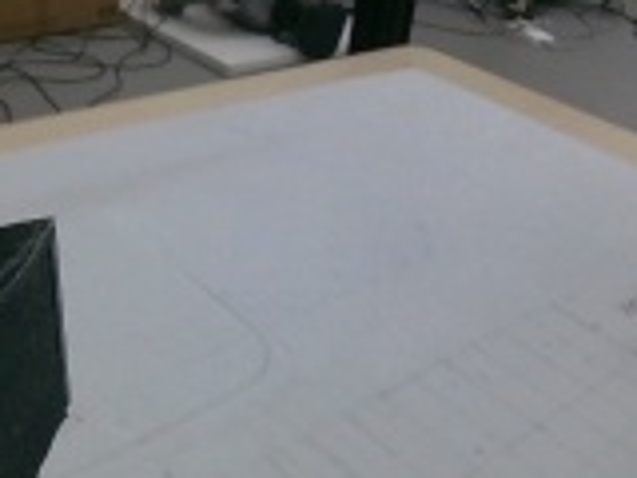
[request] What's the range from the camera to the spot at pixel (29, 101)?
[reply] It's roughly 208.3cm from the lens.
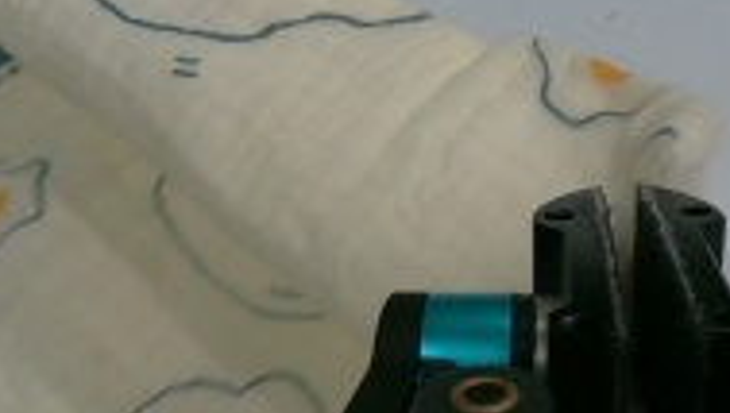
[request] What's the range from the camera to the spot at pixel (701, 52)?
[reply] It's roughly 21.0cm from the lens.
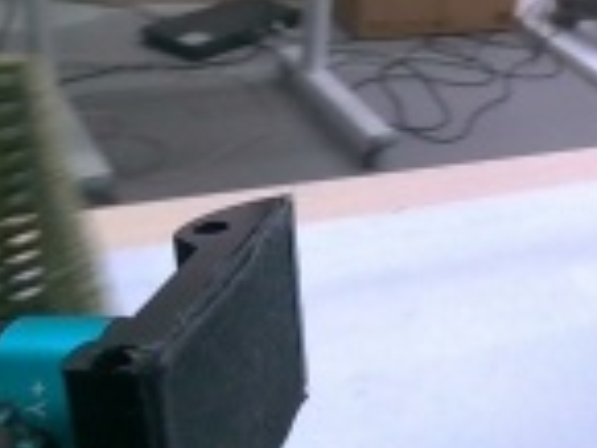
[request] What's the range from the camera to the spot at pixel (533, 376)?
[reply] It's roughly 39.9cm from the lens.
